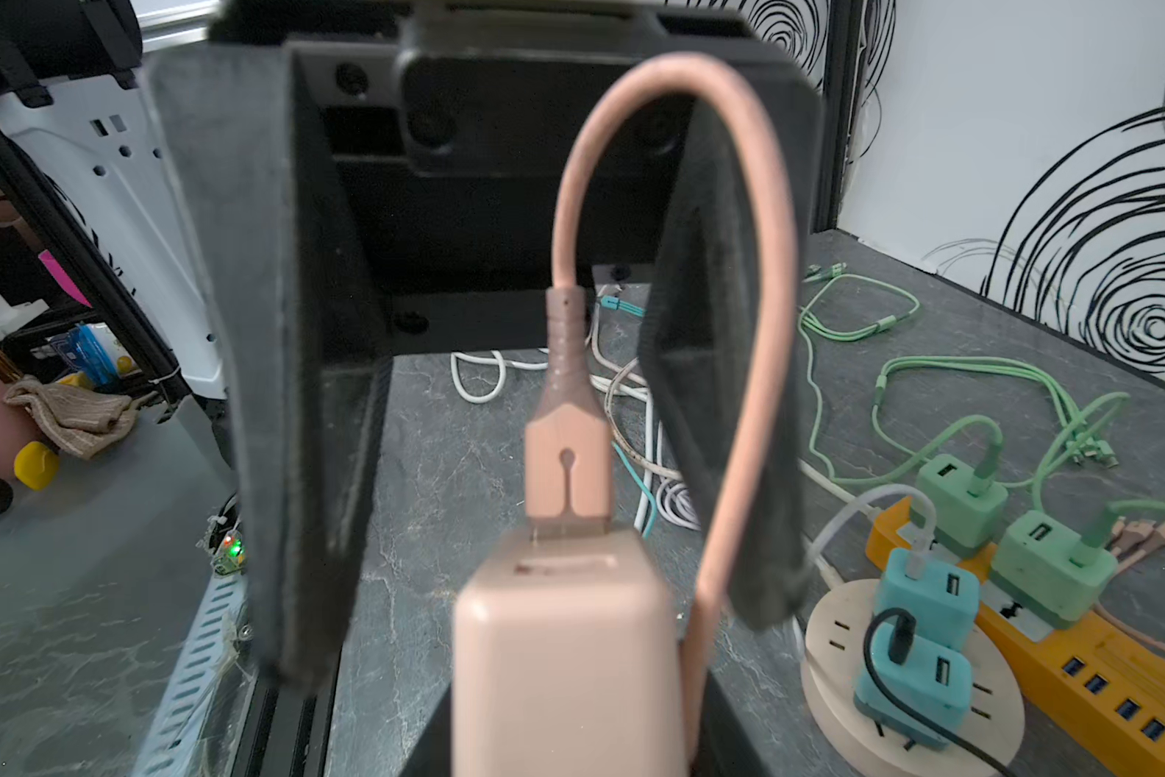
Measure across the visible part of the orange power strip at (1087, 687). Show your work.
Physical size ≈ 5.7 cm
Edges: (1057, 723), (1130, 638)
Size in the image = √((1130 − 1057)² + (723 − 638)²) = 112 px
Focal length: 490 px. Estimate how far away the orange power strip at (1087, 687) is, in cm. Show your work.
Depth = focal length × physical size ÷ size in the image = 490 × 5.7 ÷ 112 = 24.9 cm
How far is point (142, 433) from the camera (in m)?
0.65
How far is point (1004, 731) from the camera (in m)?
0.24
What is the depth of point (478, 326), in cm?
12.2
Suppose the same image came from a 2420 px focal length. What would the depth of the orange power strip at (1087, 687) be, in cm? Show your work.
Depth = focal length × physical size ÷ size in the image = 2420 × 5.7 ÷ 112 = 123.2 cm
